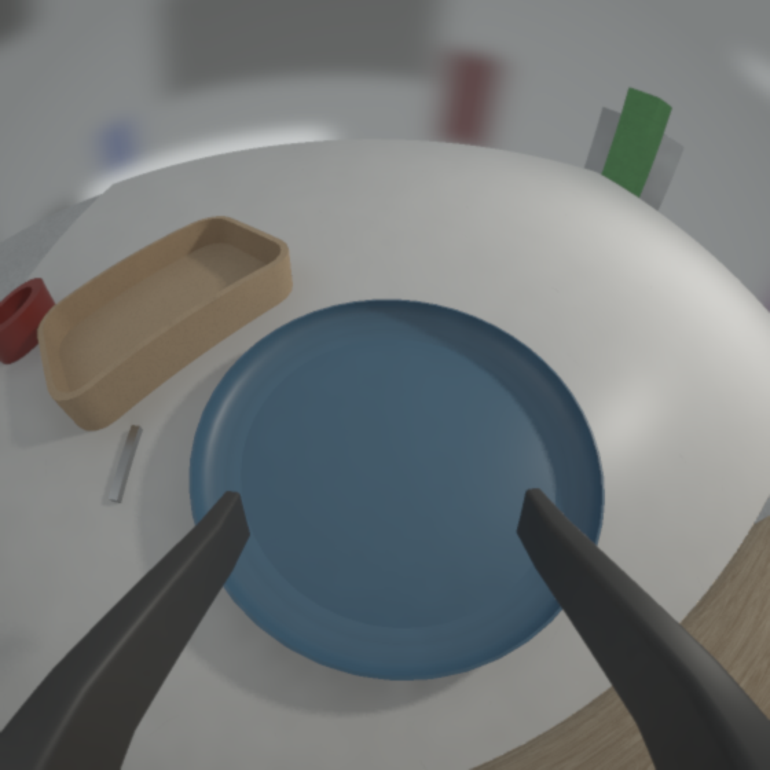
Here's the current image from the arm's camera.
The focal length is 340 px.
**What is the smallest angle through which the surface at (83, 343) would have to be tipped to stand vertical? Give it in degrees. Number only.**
90

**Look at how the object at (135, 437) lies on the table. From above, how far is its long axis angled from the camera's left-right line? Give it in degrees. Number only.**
87

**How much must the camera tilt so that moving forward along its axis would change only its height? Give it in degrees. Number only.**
39

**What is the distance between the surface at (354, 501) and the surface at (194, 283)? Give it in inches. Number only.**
11.3

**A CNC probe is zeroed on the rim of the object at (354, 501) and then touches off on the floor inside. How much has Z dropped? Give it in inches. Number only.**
0.9

